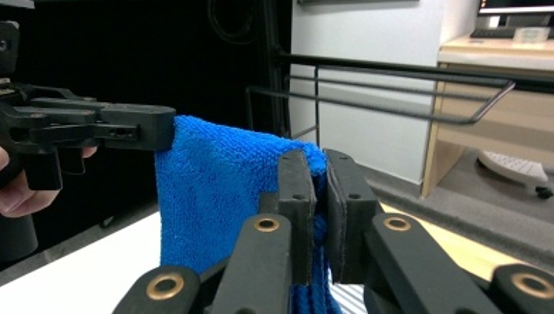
Find the depth of the towel @ [212, 191].
Options: 0.39 meters | 0.16 meters | 0.25 meters | 0.11 meters
Answer:
0.16 meters
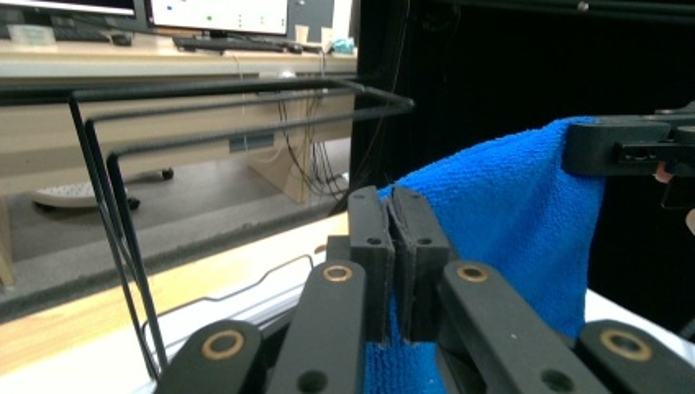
Find the depth of the blue towel @ [500, 222].
Options: 0.10 meters | 0.16 meters | 0.25 meters
Answer:
0.16 meters
